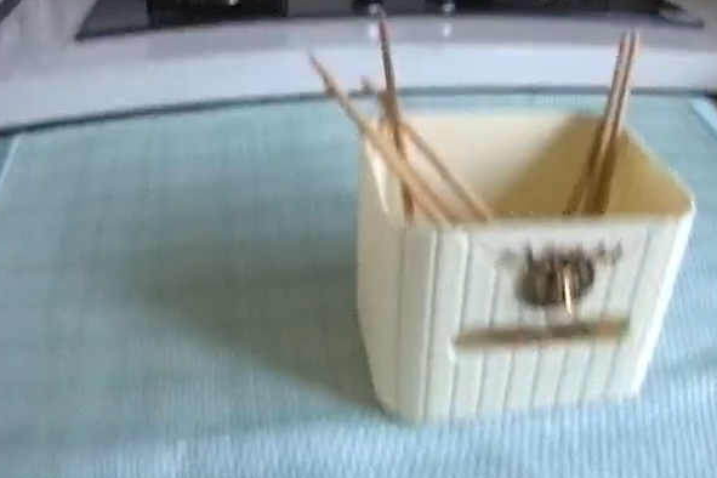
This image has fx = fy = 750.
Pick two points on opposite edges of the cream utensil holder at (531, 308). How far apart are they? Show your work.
Real size ≈ 17.7 cm
Edge pixels: (522, 113), (529, 407)
Size in pixels = sqrt((529 - 522)^2 + (407 - 113)^2) = 294 px
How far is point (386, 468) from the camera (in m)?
0.388
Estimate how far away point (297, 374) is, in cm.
43.5
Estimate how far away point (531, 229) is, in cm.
34.1
